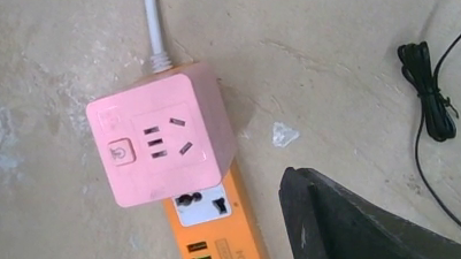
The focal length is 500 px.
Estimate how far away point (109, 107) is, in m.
0.25
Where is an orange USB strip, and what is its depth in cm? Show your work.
Pixel: (209, 214)
Opposite edges: (181, 254), (257, 229)
Size in the image = √((257 - 181)² + (254 - 229)²) = 80 px
True size ≈ 5.2 cm
Depth = focal length × true size / size in the image = 500 × 5.2 / 80 = 32.5 cm
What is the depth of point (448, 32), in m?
0.29
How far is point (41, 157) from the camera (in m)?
0.37
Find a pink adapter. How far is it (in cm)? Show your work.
Pixel: (159, 122)
Opposite edges: (146, 79), (182, 193)
Size in the image = √((182 - 146)² + (193 - 79)²) = 120 px
True size ≈ 6.0 cm
Depth = focal length × true size / size in the image = 500 × 6.0 / 120 = 25.0 cm
